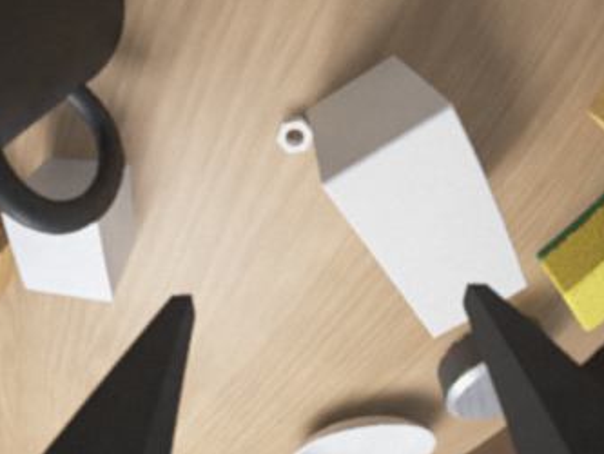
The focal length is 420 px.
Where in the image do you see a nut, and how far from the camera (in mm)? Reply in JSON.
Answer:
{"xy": [294, 144], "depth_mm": 173}

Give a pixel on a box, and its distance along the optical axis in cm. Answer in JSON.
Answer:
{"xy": [414, 189], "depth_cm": 11.9}

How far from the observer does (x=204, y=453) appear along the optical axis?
34.5cm

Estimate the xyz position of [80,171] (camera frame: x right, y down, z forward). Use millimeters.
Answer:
(-98, -23, 166)

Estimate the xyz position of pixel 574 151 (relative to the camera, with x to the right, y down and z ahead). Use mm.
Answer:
(144, -37, 187)

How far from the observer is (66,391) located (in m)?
0.285

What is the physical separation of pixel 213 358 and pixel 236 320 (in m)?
0.042

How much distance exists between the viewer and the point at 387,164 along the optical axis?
0.374 ft

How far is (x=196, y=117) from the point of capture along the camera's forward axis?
16.7cm

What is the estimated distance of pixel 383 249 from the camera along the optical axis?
13.1cm

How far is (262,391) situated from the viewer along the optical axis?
283mm

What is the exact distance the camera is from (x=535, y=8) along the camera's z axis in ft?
0.476

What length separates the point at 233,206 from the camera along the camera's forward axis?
7.62 inches

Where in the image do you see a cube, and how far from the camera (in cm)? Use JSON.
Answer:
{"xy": [82, 253], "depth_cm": 15.1}

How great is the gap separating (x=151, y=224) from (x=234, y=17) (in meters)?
0.106
